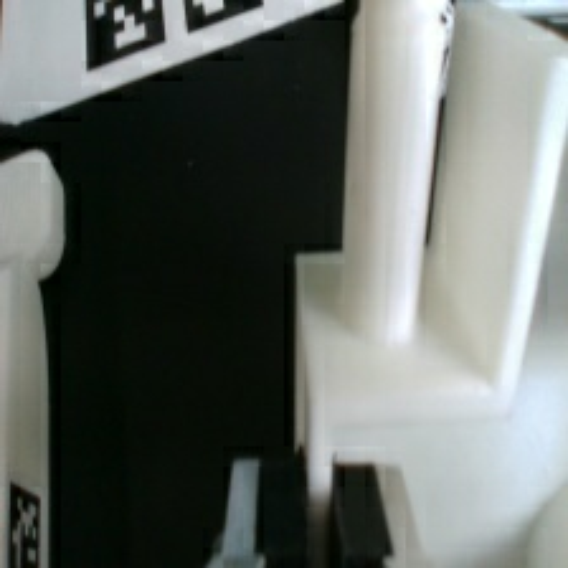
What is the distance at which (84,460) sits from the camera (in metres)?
0.181

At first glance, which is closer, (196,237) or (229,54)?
(196,237)

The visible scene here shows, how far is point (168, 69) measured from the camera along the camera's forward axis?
24.0 cm

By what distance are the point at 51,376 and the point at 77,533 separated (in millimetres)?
46

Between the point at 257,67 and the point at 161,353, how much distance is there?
110mm

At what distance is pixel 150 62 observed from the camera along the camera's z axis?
0.242 m

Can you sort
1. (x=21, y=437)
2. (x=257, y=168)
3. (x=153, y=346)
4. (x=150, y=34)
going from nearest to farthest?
(x=21, y=437) → (x=153, y=346) → (x=257, y=168) → (x=150, y=34)

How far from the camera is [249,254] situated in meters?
0.205

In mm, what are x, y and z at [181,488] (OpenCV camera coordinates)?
(-47, 52, 176)

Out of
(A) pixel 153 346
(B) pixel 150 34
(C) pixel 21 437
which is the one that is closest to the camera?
(C) pixel 21 437

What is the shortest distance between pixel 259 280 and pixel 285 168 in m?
0.040

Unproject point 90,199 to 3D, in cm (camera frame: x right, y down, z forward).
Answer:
(-10.7, -2.5, 21.8)

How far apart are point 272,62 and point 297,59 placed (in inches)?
0.59

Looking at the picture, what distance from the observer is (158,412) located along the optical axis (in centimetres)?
18.6

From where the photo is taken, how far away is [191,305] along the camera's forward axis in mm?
199

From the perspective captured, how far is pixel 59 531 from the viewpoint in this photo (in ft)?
0.568

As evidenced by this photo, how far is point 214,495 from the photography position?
17.5cm

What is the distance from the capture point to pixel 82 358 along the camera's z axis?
194 millimetres

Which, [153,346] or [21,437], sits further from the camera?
[153,346]

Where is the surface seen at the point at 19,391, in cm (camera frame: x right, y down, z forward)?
(-11.3, 2.6, 16.8)

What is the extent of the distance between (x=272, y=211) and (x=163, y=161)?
64mm

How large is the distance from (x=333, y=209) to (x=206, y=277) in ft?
0.226

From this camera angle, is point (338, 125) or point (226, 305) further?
point (338, 125)
